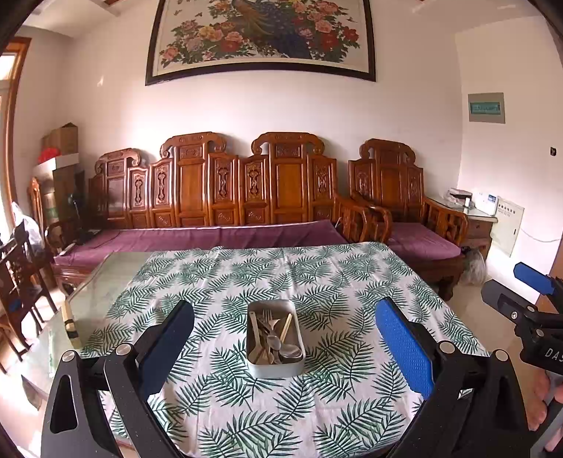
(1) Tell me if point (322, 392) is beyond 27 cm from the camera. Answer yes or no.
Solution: Yes
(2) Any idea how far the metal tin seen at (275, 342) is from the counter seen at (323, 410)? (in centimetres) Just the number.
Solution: 19.8
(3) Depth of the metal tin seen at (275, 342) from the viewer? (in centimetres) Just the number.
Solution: 48.0
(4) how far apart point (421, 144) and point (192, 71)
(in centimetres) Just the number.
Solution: 196.9
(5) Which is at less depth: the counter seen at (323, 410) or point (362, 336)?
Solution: counter seen at (323, 410)
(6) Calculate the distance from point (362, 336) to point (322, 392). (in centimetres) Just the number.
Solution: 19.9
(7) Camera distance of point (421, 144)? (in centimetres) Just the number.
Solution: 161.4
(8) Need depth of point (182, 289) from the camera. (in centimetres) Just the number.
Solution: 69.0
